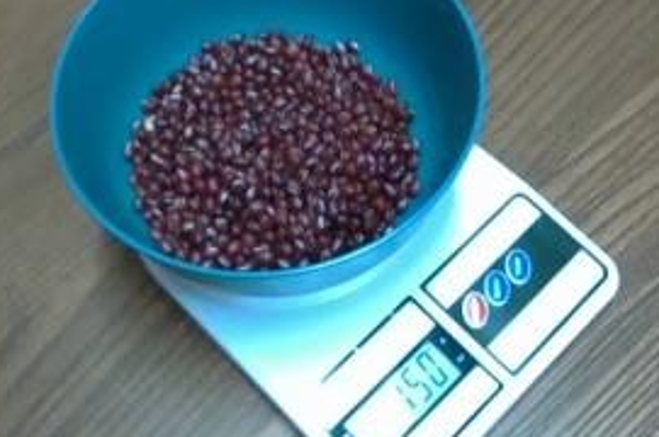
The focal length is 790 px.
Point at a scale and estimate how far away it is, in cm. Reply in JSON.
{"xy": [397, 358], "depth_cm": 33.6}
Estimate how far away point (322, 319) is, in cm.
34.2
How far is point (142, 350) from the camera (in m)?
0.365
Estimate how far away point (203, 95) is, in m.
0.356
